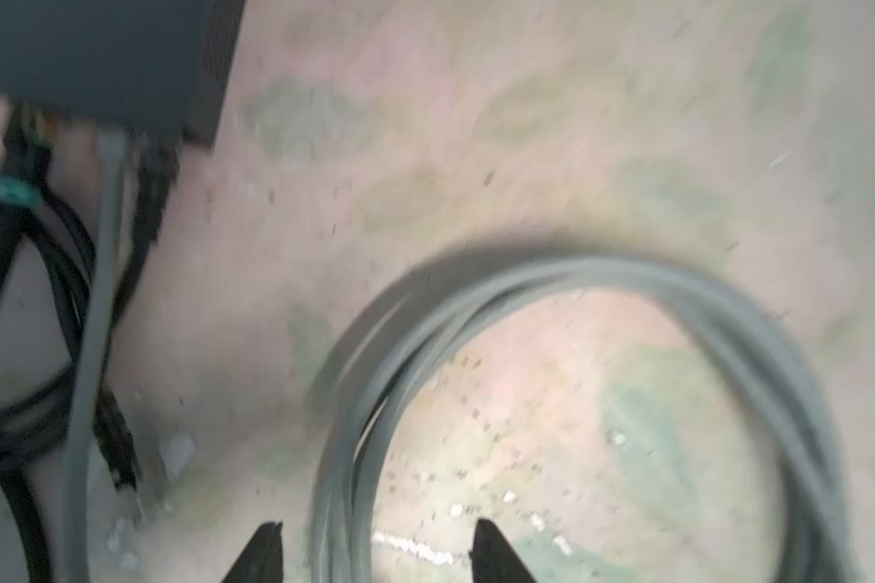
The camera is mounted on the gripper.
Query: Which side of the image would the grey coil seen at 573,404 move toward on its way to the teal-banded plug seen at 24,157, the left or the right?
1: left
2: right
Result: 1: left
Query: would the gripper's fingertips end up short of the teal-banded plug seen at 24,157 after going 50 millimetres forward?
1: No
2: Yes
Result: 2: Yes
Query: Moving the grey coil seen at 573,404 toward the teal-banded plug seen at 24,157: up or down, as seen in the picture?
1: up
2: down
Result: 1: up
